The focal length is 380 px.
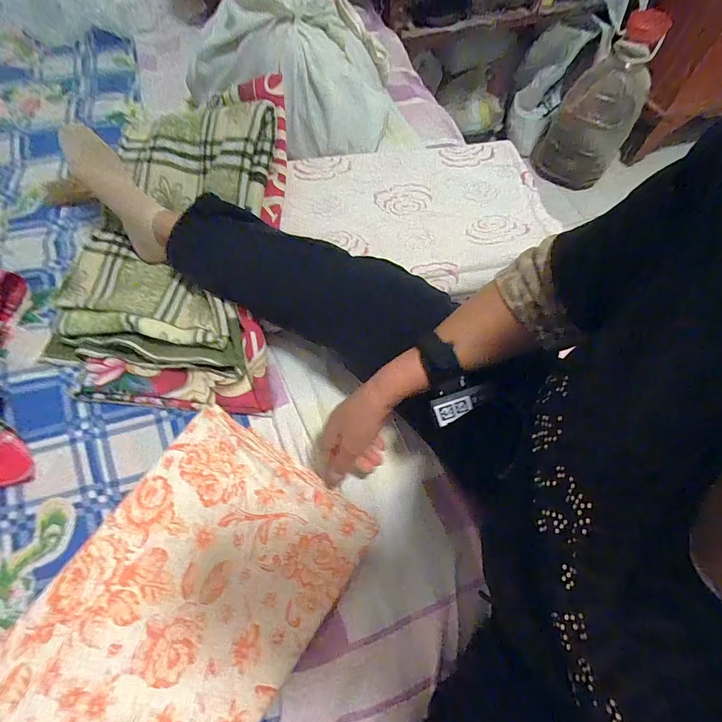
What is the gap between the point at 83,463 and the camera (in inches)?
20.97

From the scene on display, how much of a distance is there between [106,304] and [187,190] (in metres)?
0.239

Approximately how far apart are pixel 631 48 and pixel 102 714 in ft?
7.330

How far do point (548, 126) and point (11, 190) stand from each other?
1854 mm

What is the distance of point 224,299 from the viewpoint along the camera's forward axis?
1.860 feet

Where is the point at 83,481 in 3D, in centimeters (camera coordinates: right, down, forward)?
(-37.8, 16.4, 52.2)

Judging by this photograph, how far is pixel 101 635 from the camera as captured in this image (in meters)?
0.424

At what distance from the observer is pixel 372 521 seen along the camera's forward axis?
1.514ft

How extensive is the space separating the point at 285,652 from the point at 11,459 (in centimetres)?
45.1

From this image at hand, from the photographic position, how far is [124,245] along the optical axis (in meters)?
0.633

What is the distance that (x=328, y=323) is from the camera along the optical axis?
53.7 centimetres

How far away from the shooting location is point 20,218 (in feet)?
2.291

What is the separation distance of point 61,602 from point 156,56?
3.586ft

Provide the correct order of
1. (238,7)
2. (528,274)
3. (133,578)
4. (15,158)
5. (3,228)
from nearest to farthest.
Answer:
1. (528,274)
2. (133,578)
3. (238,7)
4. (3,228)
5. (15,158)

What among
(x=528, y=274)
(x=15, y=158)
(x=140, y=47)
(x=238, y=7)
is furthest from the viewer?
(x=140, y=47)

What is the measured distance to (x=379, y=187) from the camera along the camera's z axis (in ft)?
2.132

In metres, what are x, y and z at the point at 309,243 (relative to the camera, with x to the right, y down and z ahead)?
(-0.070, -0.161, 0.523)

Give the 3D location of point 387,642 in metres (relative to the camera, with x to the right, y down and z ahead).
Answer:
(0.030, 0.315, 0.429)

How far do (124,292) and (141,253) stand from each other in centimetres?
7.8

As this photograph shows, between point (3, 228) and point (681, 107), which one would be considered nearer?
point (3, 228)

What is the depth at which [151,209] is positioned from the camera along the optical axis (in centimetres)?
57.8

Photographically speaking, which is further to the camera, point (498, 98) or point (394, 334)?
point (498, 98)

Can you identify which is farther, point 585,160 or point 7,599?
point 585,160
